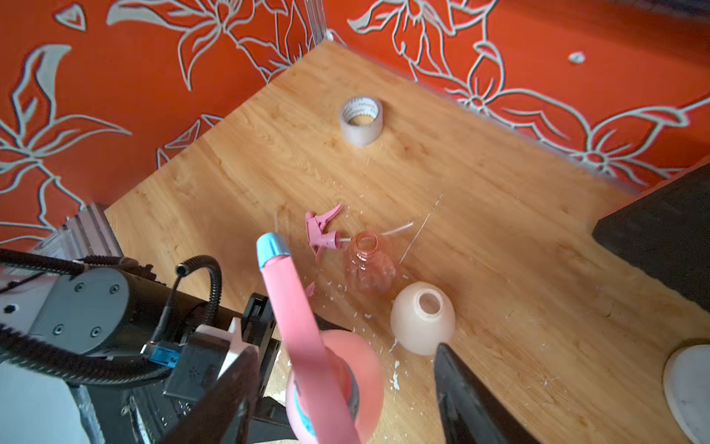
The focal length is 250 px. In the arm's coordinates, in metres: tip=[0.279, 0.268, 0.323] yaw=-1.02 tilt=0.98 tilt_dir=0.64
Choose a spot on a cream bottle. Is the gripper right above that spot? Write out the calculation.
Cream bottle: pixel (422, 317)
Going straight down, the gripper lands at: (377, 363)
Gap right in the picture ≈ 0.052 m
Gap up in the picture ≈ 0.037 m
Picture right, in the arm's axes = (cos(yaw), sin(yaw)) = (cos(-1.02), sin(-1.02)) = (0.523, -0.852)
Picture up, in the arm's axes = (-sin(yaw), cos(yaw)) = (0.852, 0.523)
Move = gap right × picture right + gap up × picture up = 0.052 × (0.523, -0.852) + 0.037 × (0.852, 0.523) = (0.059, -0.025) m
Target = tip + move = (0.279, 0.268) + (0.059, -0.025) = (0.338, 0.243) m
Distance to move = √(0.059² + (-0.025)²) = 0.064 m
Lined up (within 0.02 m)? 0.064 ≥ 0.02, so no
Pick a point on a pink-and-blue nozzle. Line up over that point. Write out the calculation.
Pink-and-blue nozzle: pixel (296, 315)
Going straight down, the gripper lands at: (377, 363)
Gap right in the picture ≈ -0.022 m
Gap up in the picture ≈ 0.015 m
Picture right, in the arm's axes = (cos(yaw), sin(yaw)) = (cos(-1.02), sin(-1.02)) = (0.523, -0.852)
Picture up, in the arm's axes = (-sin(yaw), cos(yaw)) = (0.852, 0.523)
Move = gap right × picture right + gap up × picture up = -0.022 × (0.523, -0.852) + 0.015 × (0.852, 0.523) = (0.001, 0.027) m
Target = tip + move = (0.279, 0.268) + (0.001, 0.027) = (0.280, 0.295) m
Distance to move = √(0.001² + 0.027²) = 0.027 m
Lined up before moving (within 0.02 m)? 0.027 ≥ 0.02, so no
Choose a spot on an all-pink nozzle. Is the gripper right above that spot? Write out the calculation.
All-pink nozzle: pixel (321, 232)
Going straight down, the gripper lands at: (377, 363)
Gap right in the picture ≈ -0.091 m
Gap up in the picture ≈ 0.192 m
Picture right, in the arm's axes = (cos(yaw), sin(yaw)) = (cos(-1.02), sin(-1.02)) = (0.523, -0.852)
Picture up, in the arm's axes = (-sin(yaw), cos(yaw)) = (0.852, 0.523)
Move = gap right × picture right + gap up × picture up = -0.091 × (0.523, -0.852) + 0.192 × (0.852, 0.523) = (0.116, 0.178) m
Target = tip + move = (0.279, 0.268) + (0.116, 0.178) = (0.395, 0.446) m
Distance to move = √(0.116² + 0.178²) = 0.212 m
Lined up (within 0.02 m)? 0.212 ≥ 0.02, so no
